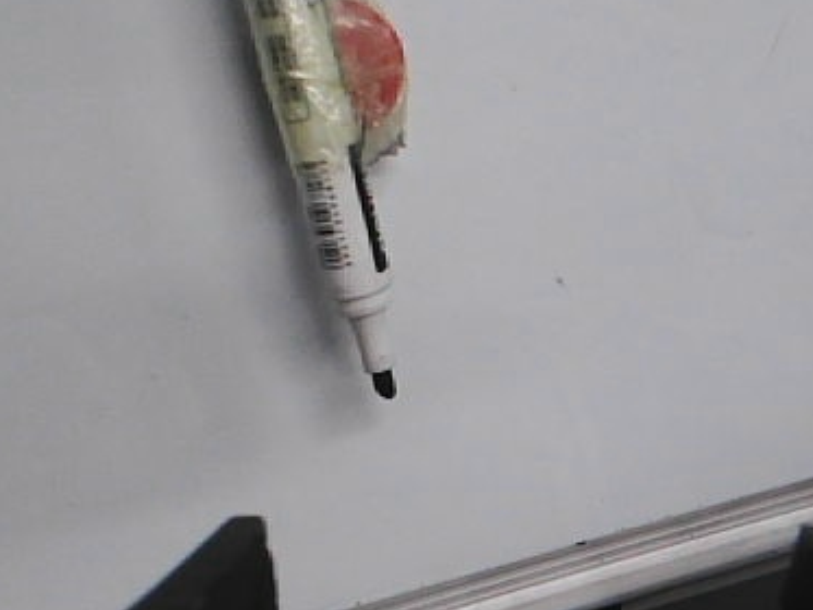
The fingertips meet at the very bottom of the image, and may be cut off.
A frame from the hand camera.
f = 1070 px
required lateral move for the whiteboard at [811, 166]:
right
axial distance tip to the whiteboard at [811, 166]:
17.8 cm
